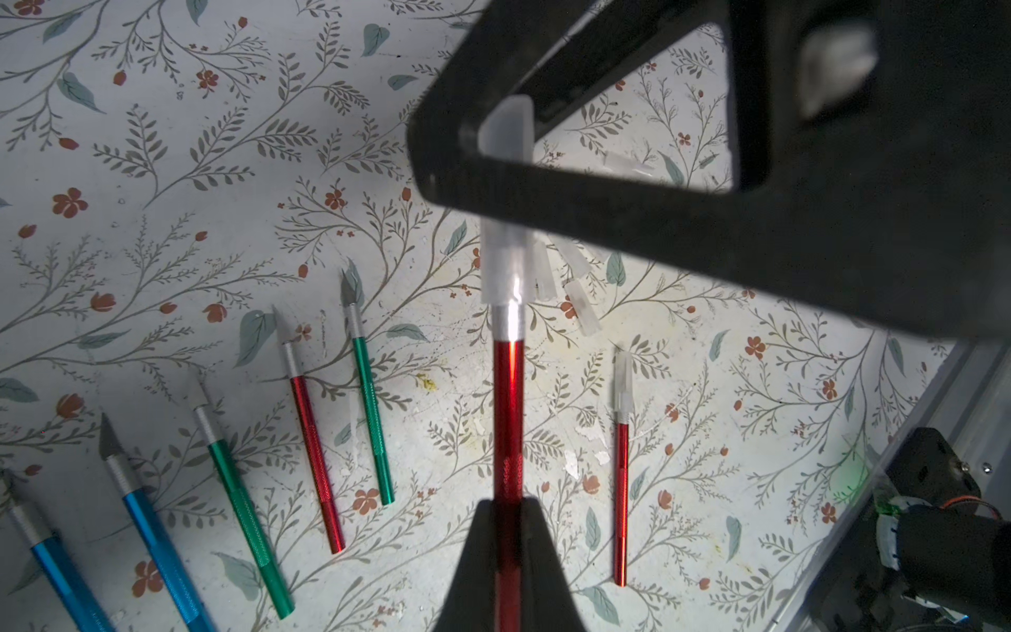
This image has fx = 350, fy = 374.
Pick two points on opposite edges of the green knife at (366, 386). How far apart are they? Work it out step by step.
True size ~ 13.5 cm
Edge pixels: (344, 273), (389, 503)
Apparent size = sqrt((389 - 344)**2 + (503 - 273)**2) = 234 px
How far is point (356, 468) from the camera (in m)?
0.210
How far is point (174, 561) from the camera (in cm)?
17.9
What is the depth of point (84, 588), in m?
0.170
